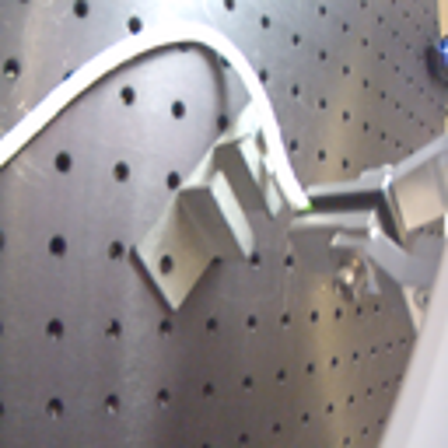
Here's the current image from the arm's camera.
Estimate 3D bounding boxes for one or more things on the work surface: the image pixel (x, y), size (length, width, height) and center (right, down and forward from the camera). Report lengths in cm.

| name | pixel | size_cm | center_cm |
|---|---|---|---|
| gray metal bracket | [204, 222] | [7.9, 2.9, 2.9] | [0.1, -0.8, 15.8] |

